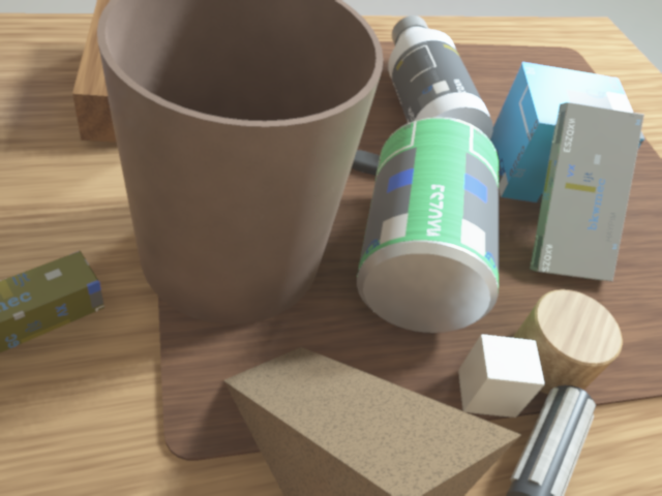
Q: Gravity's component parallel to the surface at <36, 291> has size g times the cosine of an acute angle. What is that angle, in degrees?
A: 90
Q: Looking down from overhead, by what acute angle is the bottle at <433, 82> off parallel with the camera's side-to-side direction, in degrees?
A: 80
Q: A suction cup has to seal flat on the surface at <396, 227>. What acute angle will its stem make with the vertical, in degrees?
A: 41
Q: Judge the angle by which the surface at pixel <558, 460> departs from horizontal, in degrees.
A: 8
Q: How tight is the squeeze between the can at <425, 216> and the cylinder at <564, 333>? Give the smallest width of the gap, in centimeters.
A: 2
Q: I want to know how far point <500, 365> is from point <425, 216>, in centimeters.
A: 8
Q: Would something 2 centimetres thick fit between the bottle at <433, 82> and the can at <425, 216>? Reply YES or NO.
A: YES
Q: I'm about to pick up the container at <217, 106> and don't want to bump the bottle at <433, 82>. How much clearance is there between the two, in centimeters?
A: 10
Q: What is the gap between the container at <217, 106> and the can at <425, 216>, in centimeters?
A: 2
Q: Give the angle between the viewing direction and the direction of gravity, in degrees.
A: 41
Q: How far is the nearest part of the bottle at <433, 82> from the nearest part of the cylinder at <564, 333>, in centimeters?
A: 14
